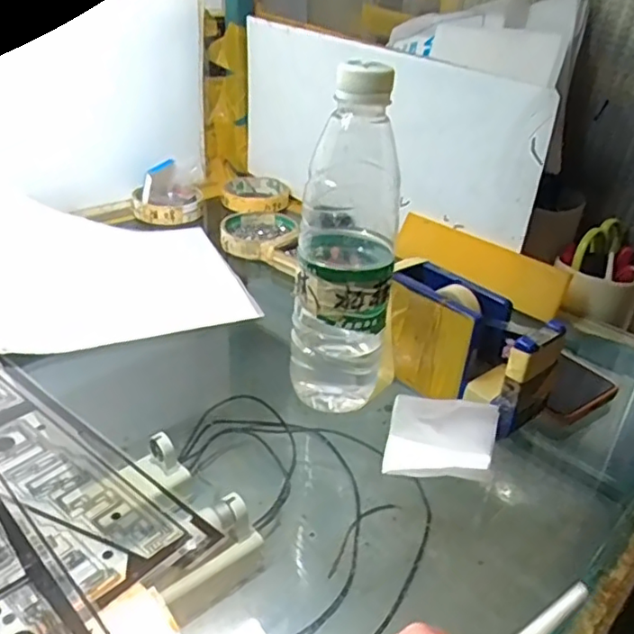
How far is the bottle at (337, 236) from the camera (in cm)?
39.9
